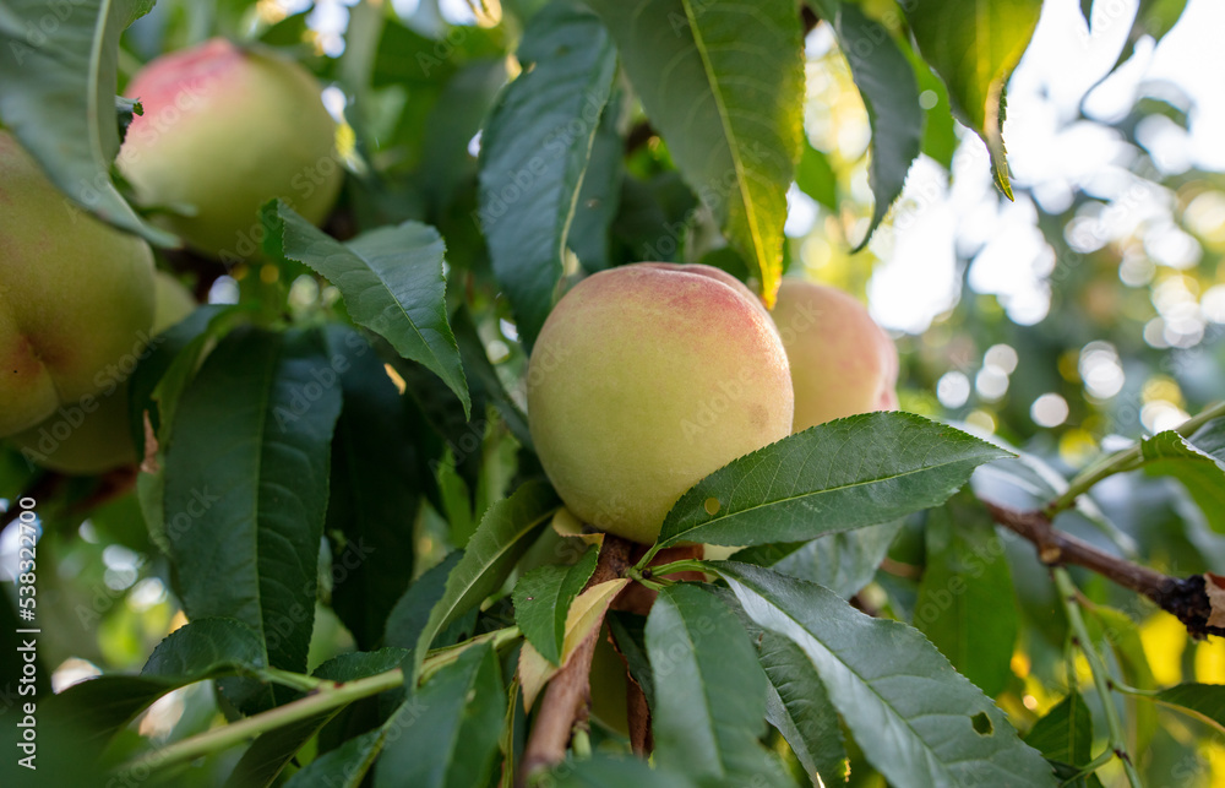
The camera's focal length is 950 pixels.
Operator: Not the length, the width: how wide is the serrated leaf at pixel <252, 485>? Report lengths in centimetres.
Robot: ~4.7 cm
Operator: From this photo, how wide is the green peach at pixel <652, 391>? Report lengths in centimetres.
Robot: ~7.0 cm
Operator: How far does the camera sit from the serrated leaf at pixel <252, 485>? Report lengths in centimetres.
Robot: ~27.8 cm
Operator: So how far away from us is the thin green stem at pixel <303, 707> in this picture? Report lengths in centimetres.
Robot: ~19.9 cm
